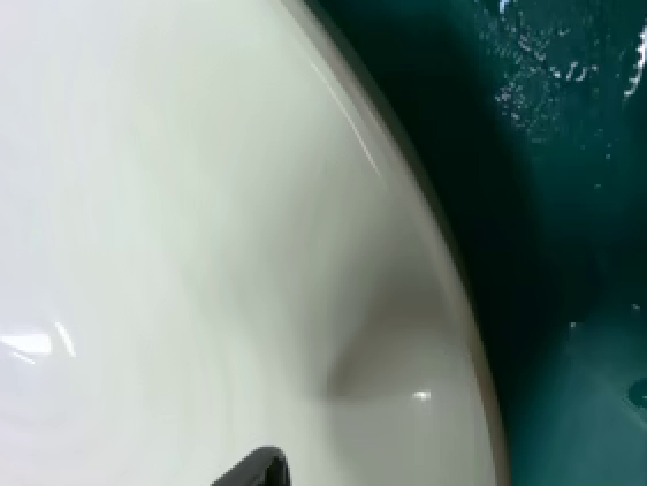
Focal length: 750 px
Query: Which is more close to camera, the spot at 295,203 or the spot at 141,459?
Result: the spot at 295,203
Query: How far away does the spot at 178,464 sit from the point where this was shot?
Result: 13.1 centimetres
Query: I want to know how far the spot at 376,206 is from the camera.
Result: 9.8 centimetres
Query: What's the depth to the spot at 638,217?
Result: 8.5 centimetres
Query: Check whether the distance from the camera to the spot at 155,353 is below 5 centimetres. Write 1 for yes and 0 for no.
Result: 0
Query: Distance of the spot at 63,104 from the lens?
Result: 11.6 centimetres
